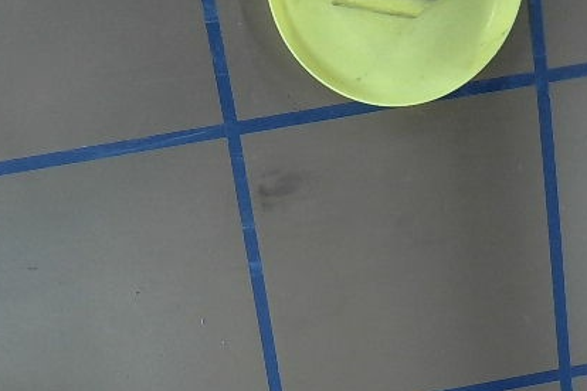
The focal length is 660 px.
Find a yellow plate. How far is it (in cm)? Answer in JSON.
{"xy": [376, 58], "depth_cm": 48.2}
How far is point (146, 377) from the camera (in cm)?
52.0
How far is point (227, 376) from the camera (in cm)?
52.4
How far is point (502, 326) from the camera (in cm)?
53.3
